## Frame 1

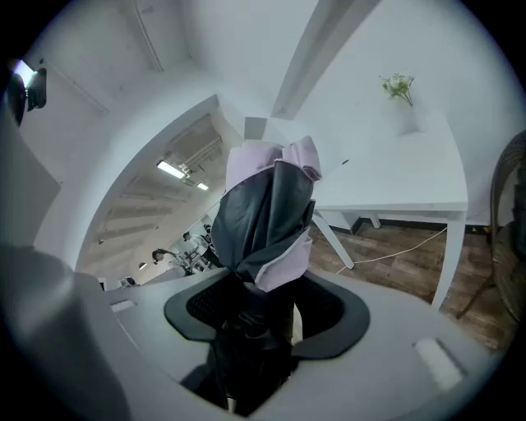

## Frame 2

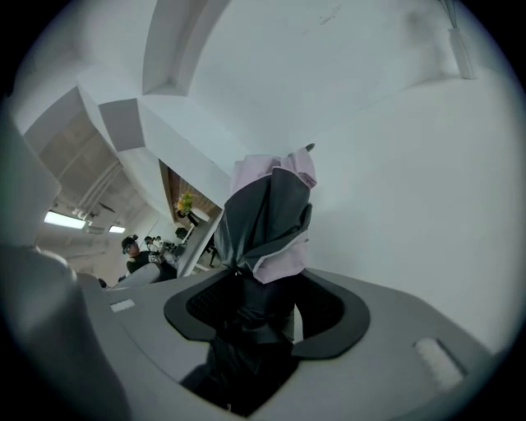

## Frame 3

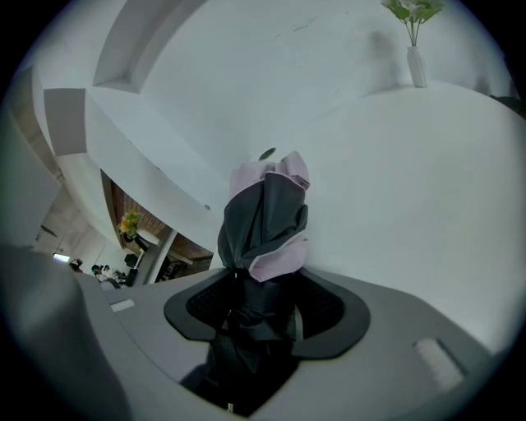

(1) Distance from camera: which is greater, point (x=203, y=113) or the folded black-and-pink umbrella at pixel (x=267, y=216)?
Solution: point (x=203, y=113)
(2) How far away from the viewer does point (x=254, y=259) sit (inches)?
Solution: 3.2
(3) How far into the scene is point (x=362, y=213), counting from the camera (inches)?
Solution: 4.4
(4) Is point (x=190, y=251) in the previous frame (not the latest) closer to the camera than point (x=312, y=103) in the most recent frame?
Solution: no
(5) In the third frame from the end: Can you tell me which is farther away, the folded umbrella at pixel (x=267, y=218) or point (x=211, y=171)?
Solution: point (x=211, y=171)
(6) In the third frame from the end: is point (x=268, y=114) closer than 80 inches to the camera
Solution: yes
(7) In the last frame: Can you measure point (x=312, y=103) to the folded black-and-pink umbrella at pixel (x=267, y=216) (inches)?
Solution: 17.3
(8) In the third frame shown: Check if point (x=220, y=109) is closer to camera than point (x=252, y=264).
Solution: no
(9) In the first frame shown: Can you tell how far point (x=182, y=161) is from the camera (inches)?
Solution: 117.7
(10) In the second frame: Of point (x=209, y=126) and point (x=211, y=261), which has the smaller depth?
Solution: point (x=209, y=126)
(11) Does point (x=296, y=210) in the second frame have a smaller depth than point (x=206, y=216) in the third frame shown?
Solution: yes
